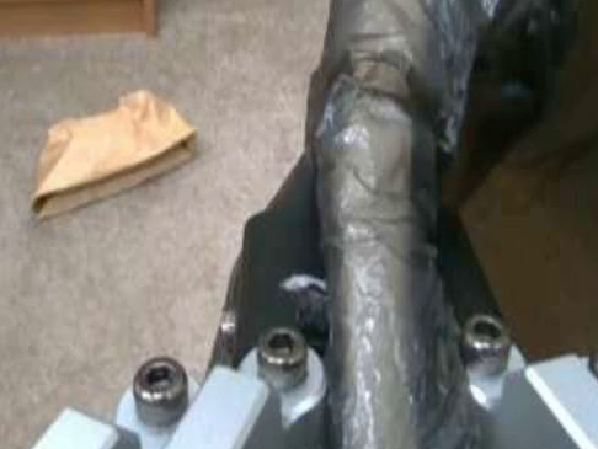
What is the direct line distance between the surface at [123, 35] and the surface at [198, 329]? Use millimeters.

440 millimeters

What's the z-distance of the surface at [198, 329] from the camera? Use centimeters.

62 centimeters

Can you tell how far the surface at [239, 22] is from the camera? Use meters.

0.94 meters

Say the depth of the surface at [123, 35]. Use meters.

0.90 meters

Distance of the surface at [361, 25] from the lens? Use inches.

5 inches

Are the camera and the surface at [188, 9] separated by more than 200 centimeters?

no

